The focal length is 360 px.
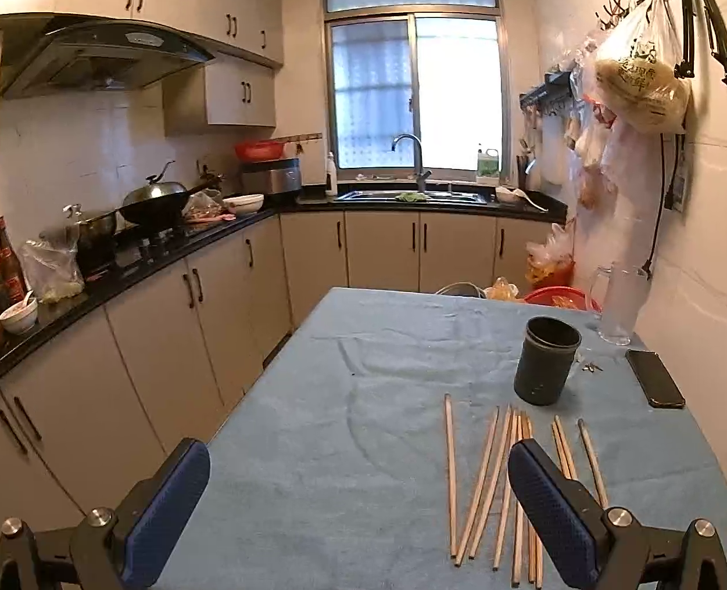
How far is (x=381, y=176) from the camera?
7.343 feet

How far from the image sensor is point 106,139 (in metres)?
1.182

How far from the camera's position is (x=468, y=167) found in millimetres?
2110

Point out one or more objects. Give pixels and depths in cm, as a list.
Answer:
- blue-covered counter (328, 464): 35.7 cm

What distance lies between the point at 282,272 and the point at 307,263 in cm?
14.3

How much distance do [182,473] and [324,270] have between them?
5.944 feet

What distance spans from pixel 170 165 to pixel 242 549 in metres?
1.922

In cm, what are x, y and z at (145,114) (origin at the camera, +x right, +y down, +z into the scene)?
(-107.2, -95.4, 138.5)

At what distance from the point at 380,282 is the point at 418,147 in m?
0.898

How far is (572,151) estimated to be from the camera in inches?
49.42

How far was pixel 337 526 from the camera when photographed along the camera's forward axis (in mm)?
282

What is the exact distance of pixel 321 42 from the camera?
1888 mm

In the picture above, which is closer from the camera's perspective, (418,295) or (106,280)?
(418,295)

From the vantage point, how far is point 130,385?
88.4 cm

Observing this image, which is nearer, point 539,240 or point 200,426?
point 200,426

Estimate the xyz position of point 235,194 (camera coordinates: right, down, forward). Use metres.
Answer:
(-0.812, -0.664, 2.128)

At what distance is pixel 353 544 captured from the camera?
0.263 m

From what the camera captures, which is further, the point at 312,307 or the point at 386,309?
the point at 312,307
